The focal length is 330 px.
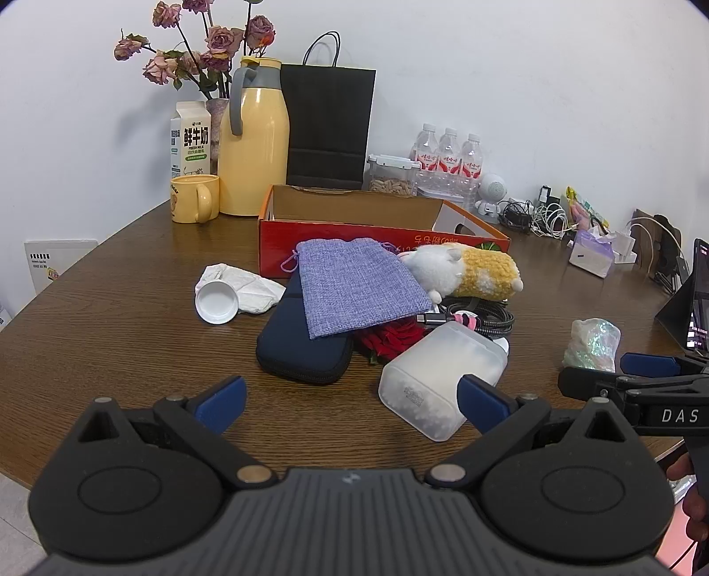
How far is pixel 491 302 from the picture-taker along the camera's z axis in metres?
0.348

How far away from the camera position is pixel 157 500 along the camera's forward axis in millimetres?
44

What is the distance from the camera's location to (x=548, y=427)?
0.078m

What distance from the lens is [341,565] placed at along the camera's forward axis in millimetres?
37

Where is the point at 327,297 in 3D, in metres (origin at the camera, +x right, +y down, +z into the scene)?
(-0.021, 0.001, 0.276)

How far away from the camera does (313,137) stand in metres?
0.666

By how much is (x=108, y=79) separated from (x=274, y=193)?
2.353 ft

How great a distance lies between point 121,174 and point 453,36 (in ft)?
3.254

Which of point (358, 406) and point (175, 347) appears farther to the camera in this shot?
point (175, 347)

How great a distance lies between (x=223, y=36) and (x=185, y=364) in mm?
599

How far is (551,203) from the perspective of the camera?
819 millimetres

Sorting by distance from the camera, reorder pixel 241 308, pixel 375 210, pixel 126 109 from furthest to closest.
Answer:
pixel 126 109, pixel 375 210, pixel 241 308

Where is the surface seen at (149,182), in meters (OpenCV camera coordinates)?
(-0.573, -0.321, 0.764)

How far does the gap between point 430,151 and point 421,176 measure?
0.075 metres

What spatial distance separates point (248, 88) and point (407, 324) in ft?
1.694

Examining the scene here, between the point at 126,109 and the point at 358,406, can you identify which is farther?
the point at 126,109

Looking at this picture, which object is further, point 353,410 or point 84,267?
point 84,267

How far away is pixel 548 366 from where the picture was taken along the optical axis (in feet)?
0.950

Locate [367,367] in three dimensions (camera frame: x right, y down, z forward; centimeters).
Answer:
(1.2, 5.8, 26.5)

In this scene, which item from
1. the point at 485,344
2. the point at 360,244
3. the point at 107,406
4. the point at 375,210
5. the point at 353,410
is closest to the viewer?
the point at 107,406

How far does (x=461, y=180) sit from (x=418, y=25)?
43.9cm

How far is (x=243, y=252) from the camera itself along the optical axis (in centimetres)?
44.4

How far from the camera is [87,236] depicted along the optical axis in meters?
0.807
